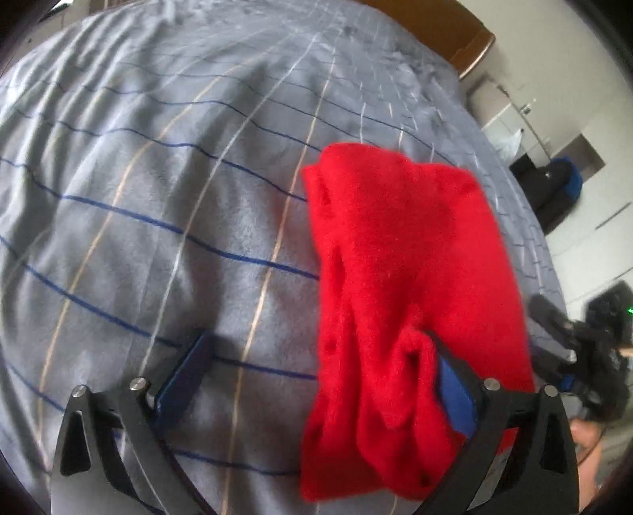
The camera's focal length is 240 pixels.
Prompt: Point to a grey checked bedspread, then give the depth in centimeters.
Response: (x=158, y=197), 9.4 centimeters

